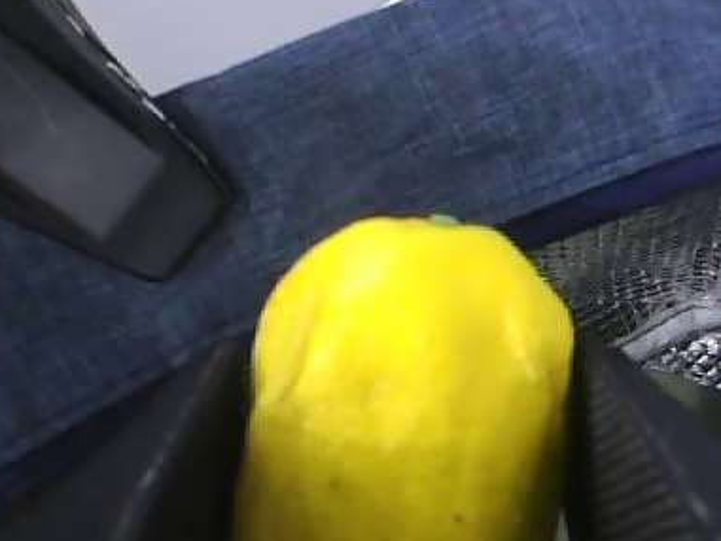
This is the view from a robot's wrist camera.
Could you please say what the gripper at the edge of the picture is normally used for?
It is normally used for grasping and holding objects.
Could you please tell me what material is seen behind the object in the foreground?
Blue fabric with a shiny silver lining
In terms of distance to the camera, which is greater: the spot at (689, 524) or the spot at (241, 21)?
The spot at (241, 21)
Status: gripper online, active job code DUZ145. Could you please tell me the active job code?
The active job code is DUZ145.
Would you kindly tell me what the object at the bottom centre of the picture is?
It is a yellow fruit that looks like a lemon.
Work out how far the lemon at (405, 477) is from the camera's viewpoint. Use centimetres.
9.8 cm
Which is at a greater distance from the camera, the spot at (279, 148) or the spot at (517, 316)?
The spot at (279, 148)
So how far away from us is the spot at (184, 104) in this picture? Use centimetres.
18.0 cm
